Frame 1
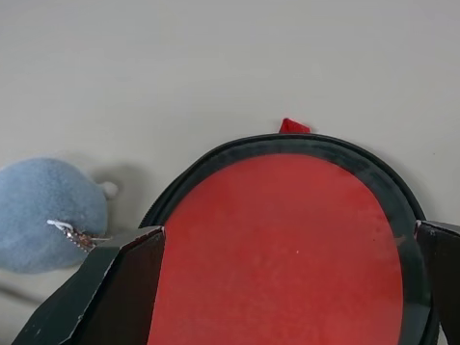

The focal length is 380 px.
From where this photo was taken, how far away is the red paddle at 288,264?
7.8 in
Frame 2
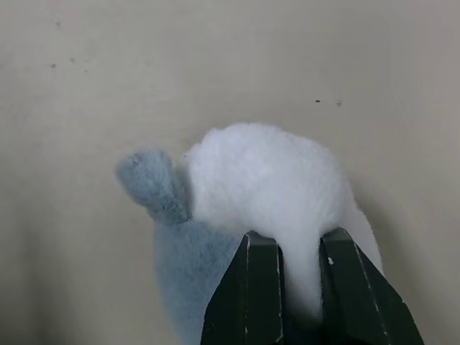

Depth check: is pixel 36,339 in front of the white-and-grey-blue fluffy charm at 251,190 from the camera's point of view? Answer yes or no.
no
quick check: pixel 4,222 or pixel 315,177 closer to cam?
pixel 315,177
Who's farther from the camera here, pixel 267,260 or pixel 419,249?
pixel 419,249
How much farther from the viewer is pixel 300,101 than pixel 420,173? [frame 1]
2.4 in
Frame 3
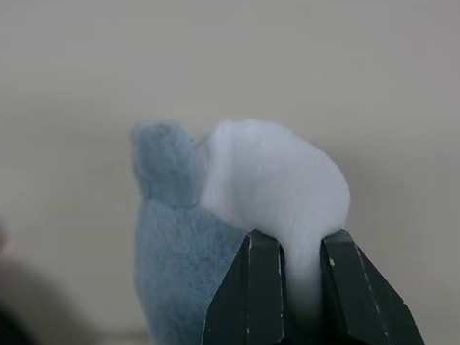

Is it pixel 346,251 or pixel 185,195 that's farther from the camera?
pixel 185,195
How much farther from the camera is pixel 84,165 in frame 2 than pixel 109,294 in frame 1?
3.0 in
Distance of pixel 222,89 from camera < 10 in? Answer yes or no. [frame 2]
yes
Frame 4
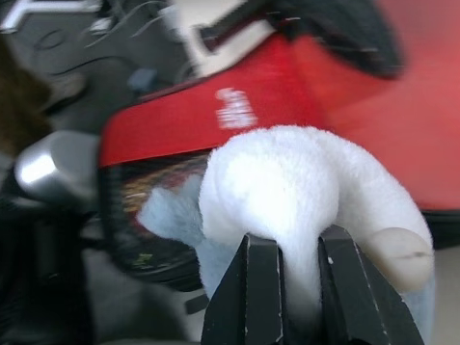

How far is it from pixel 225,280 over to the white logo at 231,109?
5.7 in
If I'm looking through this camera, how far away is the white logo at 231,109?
8.1 in
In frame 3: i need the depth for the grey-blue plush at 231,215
3.6 in
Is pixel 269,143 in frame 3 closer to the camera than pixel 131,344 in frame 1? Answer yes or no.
no
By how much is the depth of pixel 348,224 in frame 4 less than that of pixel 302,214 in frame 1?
4.5 in
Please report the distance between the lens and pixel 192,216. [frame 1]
9.1 in
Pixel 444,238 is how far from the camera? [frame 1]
3.3 in
